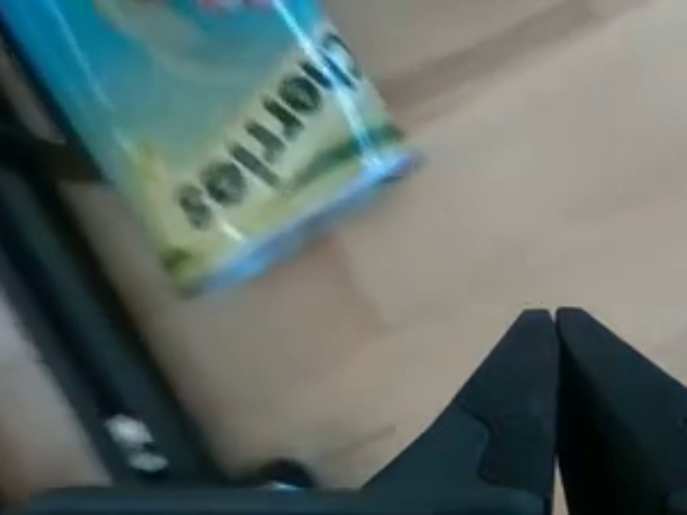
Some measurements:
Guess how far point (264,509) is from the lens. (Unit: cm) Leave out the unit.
3.7
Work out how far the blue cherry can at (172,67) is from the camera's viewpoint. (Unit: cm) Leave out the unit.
16.0
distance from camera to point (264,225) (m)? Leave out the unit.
0.162
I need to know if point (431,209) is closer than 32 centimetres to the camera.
Yes
